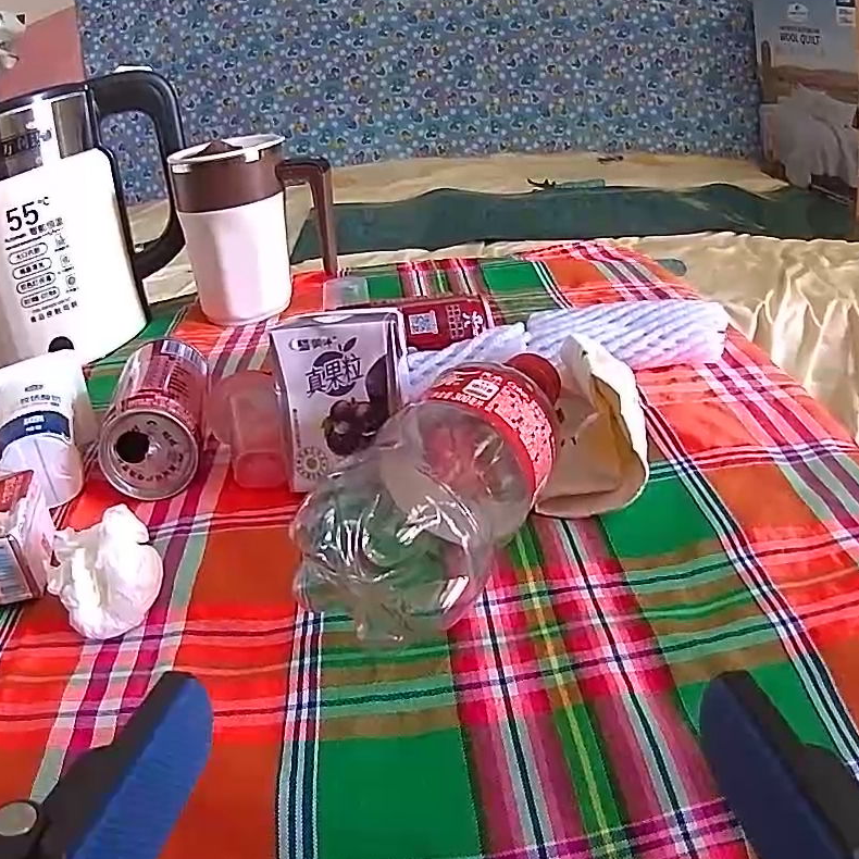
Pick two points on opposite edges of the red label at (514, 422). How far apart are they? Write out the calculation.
Physical size ≈ 4.9 cm
Opposite edges: (452, 370), (554, 455)
Size in the image = √((554 - 452)² + (455 - 370)²) = 133 px
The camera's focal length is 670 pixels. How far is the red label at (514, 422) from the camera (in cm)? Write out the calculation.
Depth = focal length · physical size / size in the image = 670 · 4.9 / 133 = 24.7 cm
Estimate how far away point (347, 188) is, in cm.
128.3
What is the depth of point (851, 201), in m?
1.134
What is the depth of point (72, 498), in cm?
29.6
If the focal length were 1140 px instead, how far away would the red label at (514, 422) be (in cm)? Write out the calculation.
Depth = focal length · physical size / size in the image = 1140 · 4.9 / 133 = 42.0 cm
